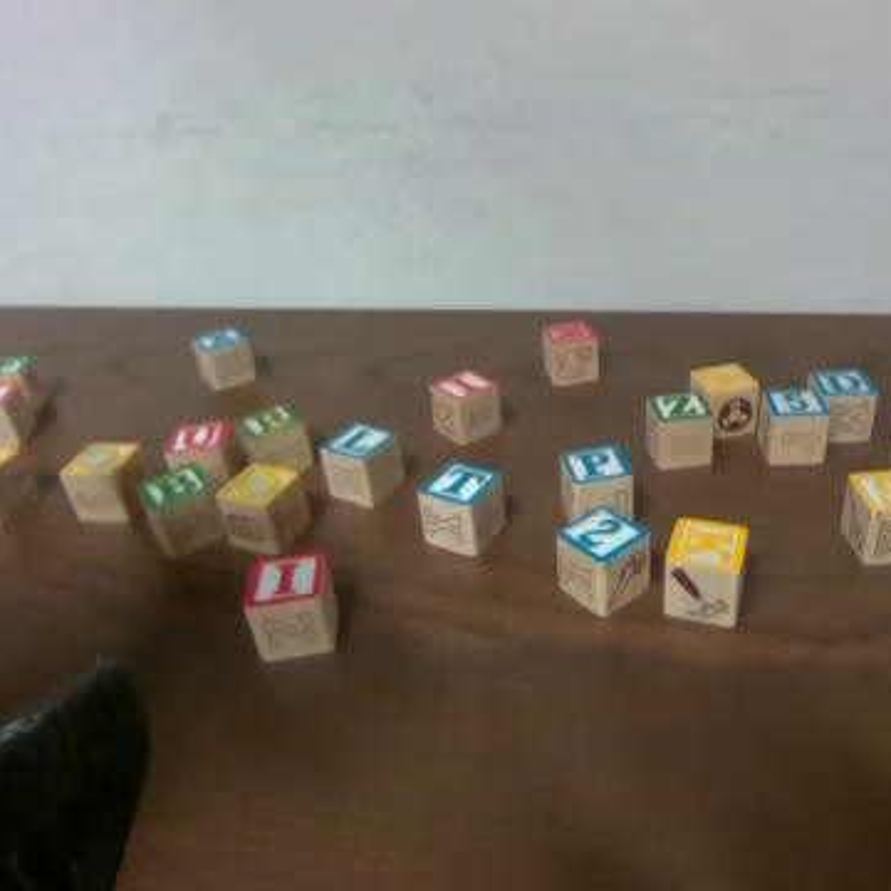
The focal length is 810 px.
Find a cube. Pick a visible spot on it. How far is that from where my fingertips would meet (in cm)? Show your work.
Where the fingertips would meet: at (542, 737), depth ≈ 9.5 cm
Cube: at (704, 582), depth ≈ 32.4 cm
Forward = object depth − fingertip depth = 32.4 − 9.5 = 22.9 cm
Right of the fingertips ≈ 6.5 cm
Down from the fingertips ≈ 2.2 cm
Distance = √(forward² + right² + down²) = √(22.9² + 6.5² + 2.2²) = 23.9 cm
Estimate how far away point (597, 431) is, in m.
0.47
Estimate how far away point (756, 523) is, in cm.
39.0
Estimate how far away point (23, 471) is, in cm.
43.1
